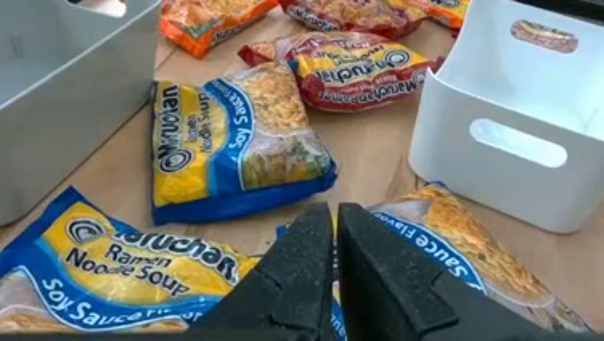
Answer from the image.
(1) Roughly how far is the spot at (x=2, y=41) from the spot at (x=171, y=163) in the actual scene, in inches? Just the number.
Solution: 7.7
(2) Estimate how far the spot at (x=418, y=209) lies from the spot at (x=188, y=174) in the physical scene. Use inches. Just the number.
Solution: 5.3
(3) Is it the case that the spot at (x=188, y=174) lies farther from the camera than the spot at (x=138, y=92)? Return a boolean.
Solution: false
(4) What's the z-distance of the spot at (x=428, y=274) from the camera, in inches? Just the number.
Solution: 2.9
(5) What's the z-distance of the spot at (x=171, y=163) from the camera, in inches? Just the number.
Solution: 12.4
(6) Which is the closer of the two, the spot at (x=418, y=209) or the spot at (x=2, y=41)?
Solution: spot at (x=418, y=209)
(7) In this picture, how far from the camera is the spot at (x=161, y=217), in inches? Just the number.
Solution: 12.0
